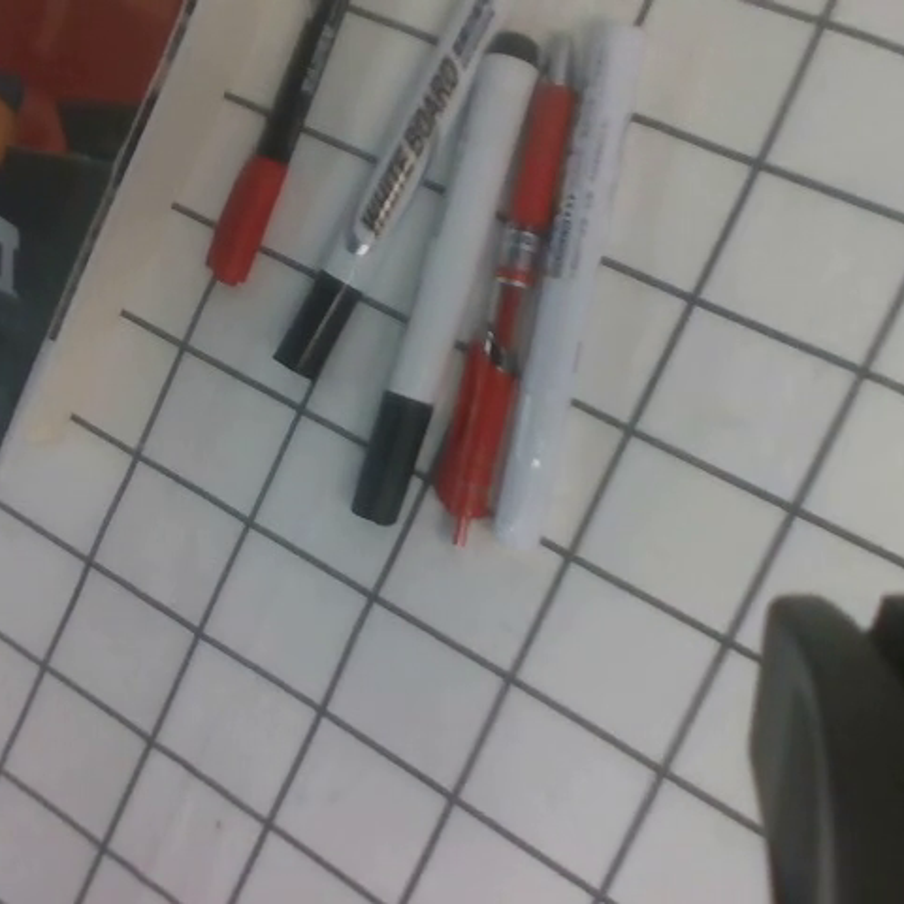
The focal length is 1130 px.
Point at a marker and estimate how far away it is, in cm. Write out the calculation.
Pixel: (432, 108)
Edges: (375, 171), (414, 192)
Apparent size = √((414 − 375)² + (192 − 171)²) = 44 px
True size ≈ 1.3 cm
Depth = focal length × true size / apparent size = 1130 × 1.3 / 44 = 33.4 cm
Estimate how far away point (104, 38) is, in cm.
35.1
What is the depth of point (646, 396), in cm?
32.1
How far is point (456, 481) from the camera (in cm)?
33.1
